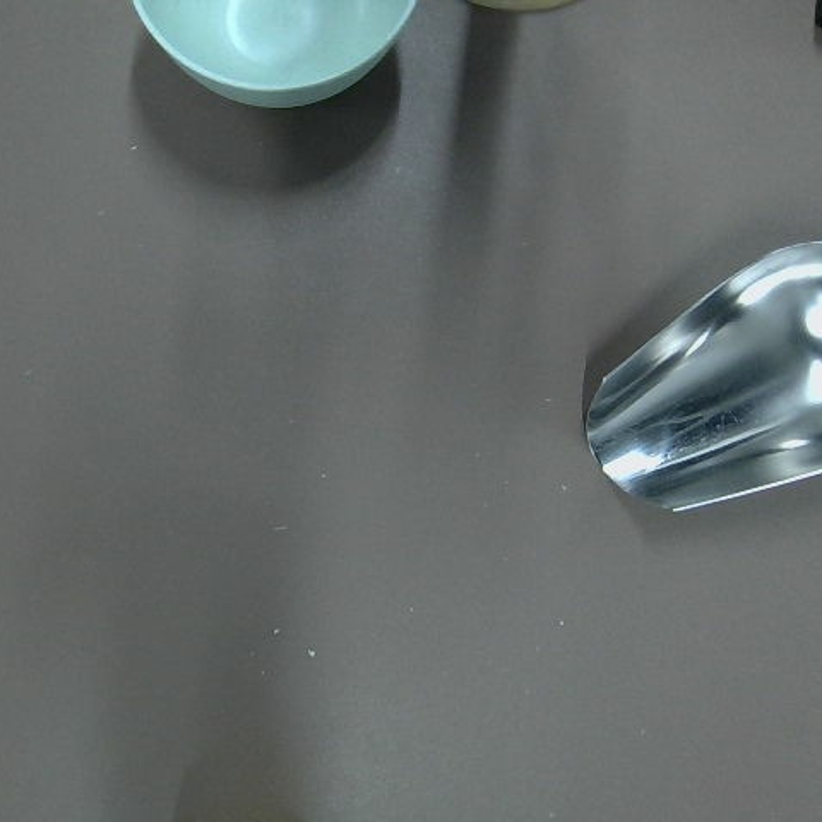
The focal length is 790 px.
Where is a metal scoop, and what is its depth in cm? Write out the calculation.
Pixel: (740, 401)
Edge pixels: (711, 291), (765, 486)
Size in pixels = √((765 - 711)² + (486 - 291)²) = 202 px
Real size ≈ 9.2 cm
Distance = focal length × real size / size in pixels = 790 × 9.2 / 202 = 36.0 cm
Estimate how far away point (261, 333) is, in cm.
38.9
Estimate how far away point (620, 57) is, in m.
0.401
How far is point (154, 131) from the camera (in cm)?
40.0
